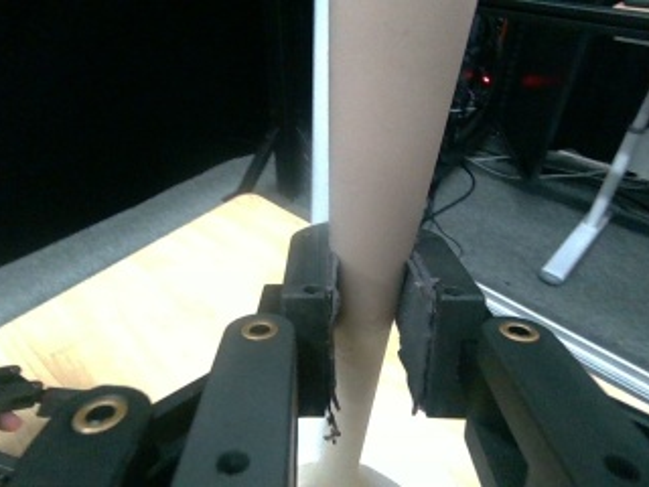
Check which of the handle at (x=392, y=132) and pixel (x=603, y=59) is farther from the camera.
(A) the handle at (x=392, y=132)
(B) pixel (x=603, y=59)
(B)
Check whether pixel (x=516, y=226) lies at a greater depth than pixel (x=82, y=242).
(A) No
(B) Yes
(B)
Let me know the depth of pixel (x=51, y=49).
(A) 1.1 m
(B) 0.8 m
(A)
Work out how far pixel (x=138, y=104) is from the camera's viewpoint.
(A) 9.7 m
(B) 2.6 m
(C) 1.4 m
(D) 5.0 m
(C)
